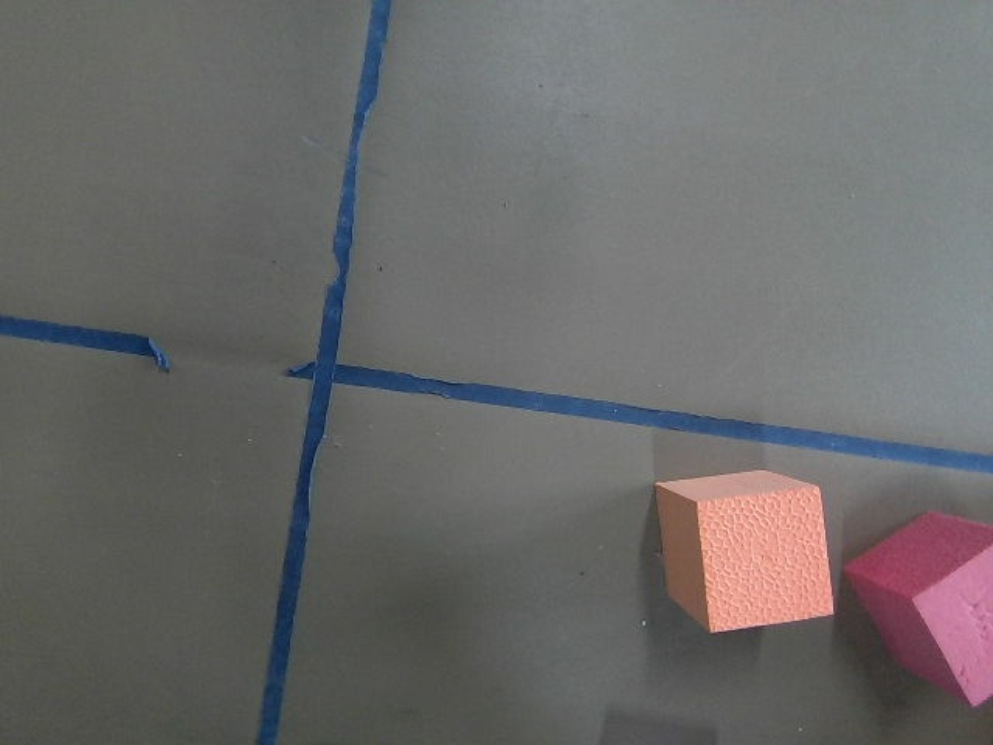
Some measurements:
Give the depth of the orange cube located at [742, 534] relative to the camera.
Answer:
326 mm.
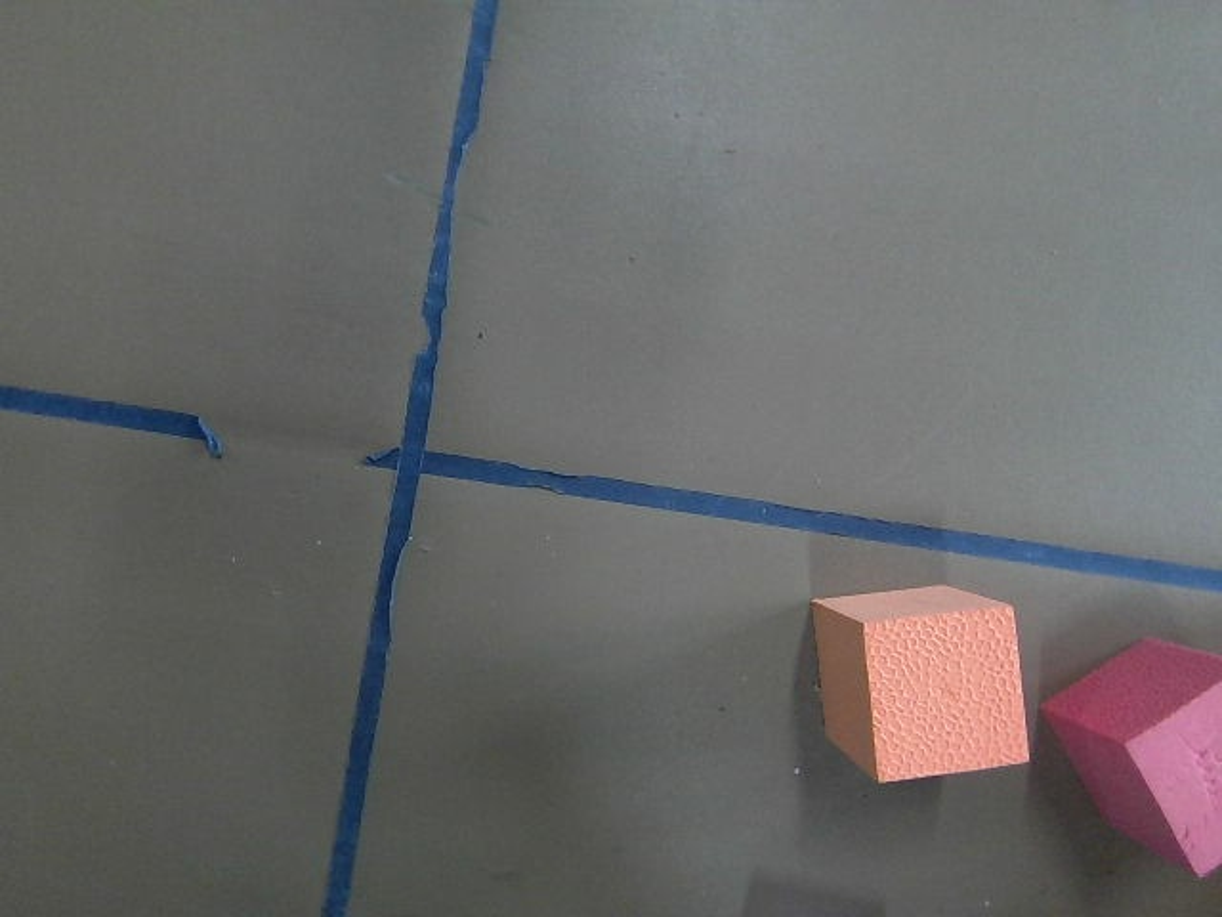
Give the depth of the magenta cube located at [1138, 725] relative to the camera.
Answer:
344 mm.
